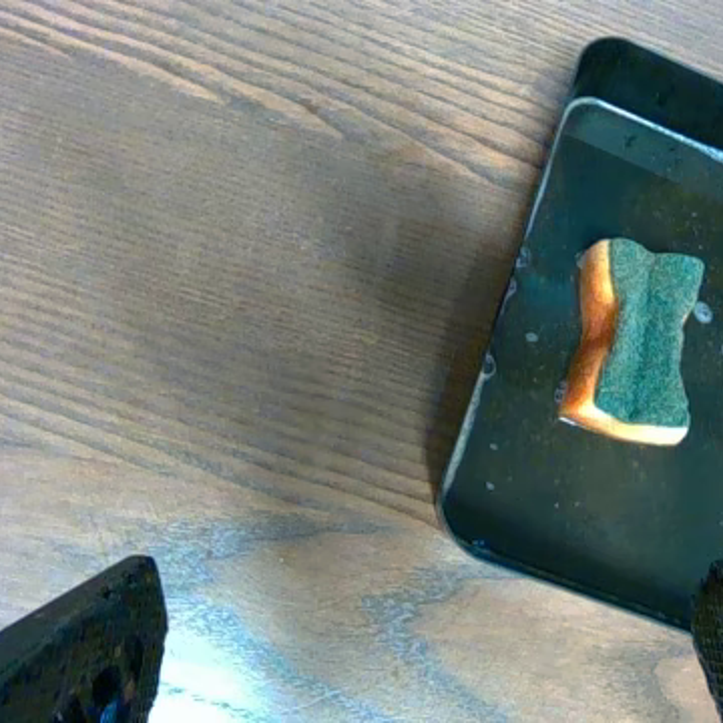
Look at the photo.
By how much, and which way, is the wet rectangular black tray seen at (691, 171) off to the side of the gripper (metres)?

right 0.145 metres

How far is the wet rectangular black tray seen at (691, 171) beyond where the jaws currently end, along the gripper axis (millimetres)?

301 millimetres

